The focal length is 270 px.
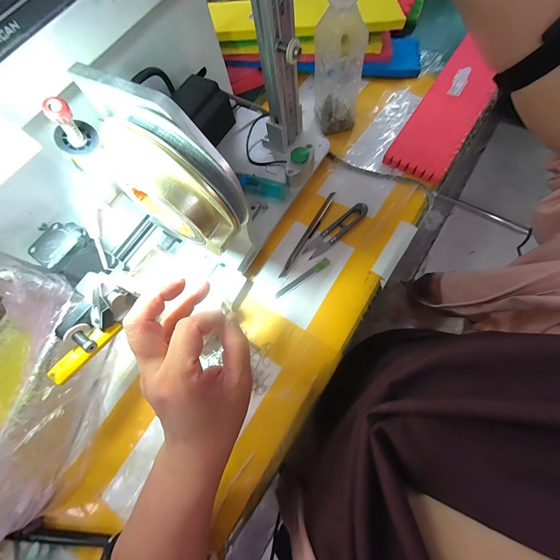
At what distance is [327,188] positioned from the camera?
1.230ft

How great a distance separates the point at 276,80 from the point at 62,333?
0.322 meters

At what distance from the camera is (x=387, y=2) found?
417 millimetres

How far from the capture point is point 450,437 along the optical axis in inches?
7.36

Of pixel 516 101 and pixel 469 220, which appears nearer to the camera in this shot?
pixel 516 101

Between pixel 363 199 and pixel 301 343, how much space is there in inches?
8.35

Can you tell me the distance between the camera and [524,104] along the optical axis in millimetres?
251

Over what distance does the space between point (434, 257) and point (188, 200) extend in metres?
1.052

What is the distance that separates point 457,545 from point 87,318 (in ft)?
0.966

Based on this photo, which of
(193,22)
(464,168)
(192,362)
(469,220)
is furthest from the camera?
(464,168)

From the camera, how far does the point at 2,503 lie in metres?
0.233

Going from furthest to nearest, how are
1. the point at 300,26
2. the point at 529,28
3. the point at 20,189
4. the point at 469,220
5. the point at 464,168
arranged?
the point at 464,168 → the point at 469,220 → the point at 300,26 → the point at 20,189 → the point at 529,28

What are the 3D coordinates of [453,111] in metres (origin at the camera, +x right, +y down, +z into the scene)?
(0.248, -0.242, 0.383)

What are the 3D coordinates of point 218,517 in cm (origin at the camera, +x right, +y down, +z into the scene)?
(-6.1, 23.4, 26.3)

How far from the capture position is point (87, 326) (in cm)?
21.5

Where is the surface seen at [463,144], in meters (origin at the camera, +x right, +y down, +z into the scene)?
(0.252, -0.187, 0.369)

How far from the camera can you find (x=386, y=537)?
176 millimetres

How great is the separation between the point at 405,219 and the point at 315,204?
11.9 centimetres

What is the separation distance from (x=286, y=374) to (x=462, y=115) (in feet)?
1.415

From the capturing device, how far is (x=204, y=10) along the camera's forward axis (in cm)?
31.5

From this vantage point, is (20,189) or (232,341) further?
(20,189)

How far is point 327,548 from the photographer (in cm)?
20.2

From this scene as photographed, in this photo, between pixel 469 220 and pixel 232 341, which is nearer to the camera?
pixel 232 341
